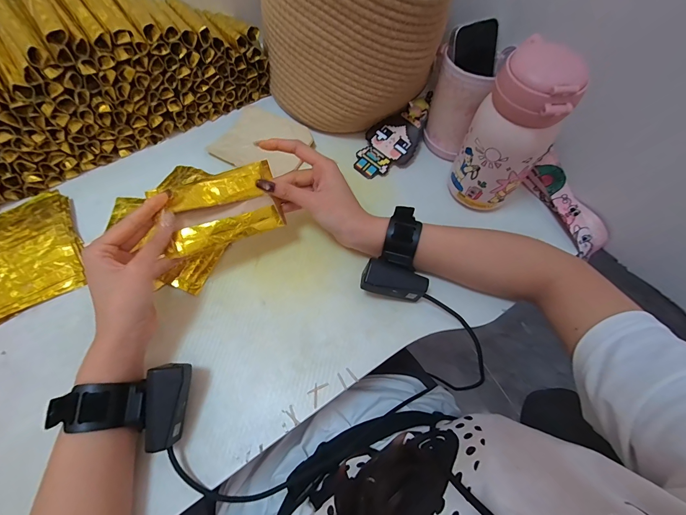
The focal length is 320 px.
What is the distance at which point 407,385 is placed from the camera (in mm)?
450

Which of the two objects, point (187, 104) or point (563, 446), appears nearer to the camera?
point (563, 446)

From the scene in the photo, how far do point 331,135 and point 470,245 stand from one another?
0.27m

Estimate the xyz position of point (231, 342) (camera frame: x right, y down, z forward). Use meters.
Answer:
(-0.122, 0.092, 0.349)

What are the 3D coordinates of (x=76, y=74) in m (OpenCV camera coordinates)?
(-0.303, -0.209, 0.365)

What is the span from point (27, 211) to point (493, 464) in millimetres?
583

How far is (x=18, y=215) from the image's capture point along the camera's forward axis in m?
0.40

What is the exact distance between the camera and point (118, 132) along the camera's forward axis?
434mm

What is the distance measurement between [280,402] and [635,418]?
28.8cm

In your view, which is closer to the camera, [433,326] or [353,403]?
[433,326]

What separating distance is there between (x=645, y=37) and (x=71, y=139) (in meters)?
0.57

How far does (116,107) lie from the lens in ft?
1.35

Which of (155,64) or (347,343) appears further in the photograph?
(155,64)

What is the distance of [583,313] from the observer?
1.001 feet

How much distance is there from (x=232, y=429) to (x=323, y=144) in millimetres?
381

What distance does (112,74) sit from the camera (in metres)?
0.38

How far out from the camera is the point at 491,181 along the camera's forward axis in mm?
373

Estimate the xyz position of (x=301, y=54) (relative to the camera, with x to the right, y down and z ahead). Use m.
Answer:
(-0.053, -0.262, 0.416)

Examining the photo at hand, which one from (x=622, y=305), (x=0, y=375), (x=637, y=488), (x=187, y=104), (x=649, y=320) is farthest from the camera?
(x=187, y=104)

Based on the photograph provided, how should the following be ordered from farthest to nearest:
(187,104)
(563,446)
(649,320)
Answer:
1. (187,104)
2. (649,320)
3. (563,446)

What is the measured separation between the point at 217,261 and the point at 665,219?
0.49m

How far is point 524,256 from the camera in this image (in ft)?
1.09

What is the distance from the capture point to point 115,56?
37.2 cm
